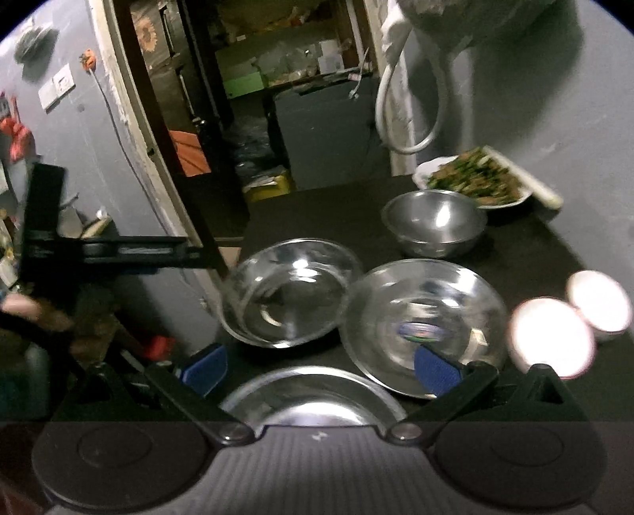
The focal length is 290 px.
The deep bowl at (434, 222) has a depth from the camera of 36.9 centimetres.
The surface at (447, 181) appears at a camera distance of 41.0 centimetres.
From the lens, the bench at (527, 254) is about 32.0 centimetres away.
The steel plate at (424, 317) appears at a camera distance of 28.5 centimetres.
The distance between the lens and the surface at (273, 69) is 159.8 centimetres.
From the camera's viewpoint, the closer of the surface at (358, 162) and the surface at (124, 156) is the surface at (124, 156).
